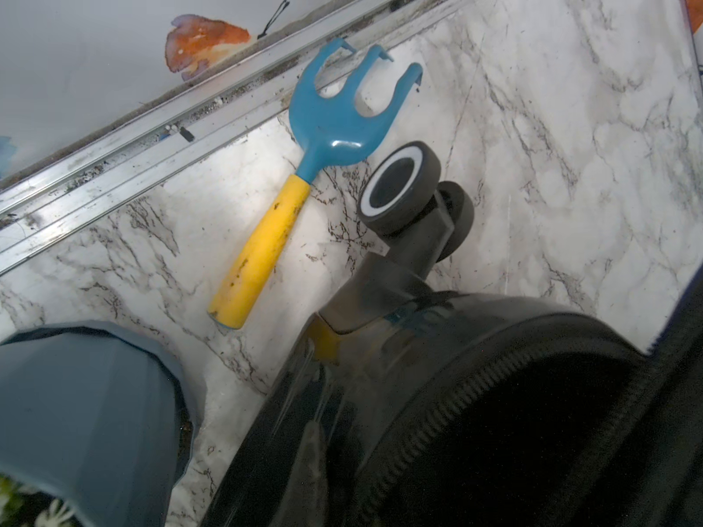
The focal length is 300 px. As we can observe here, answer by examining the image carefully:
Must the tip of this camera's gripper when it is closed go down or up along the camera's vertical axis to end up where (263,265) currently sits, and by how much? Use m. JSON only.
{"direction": "up", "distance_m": 0.050}

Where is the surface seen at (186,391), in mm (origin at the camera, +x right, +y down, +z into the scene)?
(-111, 80, 189)

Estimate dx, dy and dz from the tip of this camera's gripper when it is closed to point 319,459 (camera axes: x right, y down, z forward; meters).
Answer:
(-0.002, -0.005, -0.020)

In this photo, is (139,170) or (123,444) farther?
(139,170)

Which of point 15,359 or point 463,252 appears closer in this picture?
point 15,359

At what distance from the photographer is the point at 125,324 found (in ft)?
0.60

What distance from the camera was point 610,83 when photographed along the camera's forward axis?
10.84 inches

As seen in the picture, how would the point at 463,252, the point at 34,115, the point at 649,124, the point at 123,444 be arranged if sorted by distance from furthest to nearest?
1. the point at 649,124
2. the point at 463,252
3. the point at 34,115
4. the point at 123,444

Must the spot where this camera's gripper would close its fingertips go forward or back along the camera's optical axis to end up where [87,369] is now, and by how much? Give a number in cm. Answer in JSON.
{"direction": "forward", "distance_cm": 3.3}

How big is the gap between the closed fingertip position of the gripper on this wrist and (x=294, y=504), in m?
0.03

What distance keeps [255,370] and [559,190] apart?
29.2cm

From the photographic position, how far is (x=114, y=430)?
110 millimetres

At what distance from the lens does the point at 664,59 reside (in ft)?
0.95

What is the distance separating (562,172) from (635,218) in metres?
0.10

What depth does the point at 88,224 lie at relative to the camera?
172 mm

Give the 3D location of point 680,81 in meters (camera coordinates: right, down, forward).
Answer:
(0.307, -0.160, 0.300)

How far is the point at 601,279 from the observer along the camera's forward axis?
30.0 cm

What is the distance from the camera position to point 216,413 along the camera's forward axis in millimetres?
207

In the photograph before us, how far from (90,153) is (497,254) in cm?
30.5

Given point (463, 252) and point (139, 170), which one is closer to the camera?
point (139, 170)

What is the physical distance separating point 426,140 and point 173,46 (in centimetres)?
17.9

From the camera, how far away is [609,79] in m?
0.28

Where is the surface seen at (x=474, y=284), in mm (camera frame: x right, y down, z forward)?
(104, 17, 258)

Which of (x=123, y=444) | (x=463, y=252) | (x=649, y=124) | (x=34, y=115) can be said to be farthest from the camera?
(x=649, y=124)

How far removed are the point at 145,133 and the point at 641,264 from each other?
0.45 meters

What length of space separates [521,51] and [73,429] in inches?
13.70

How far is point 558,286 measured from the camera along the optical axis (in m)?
0.28
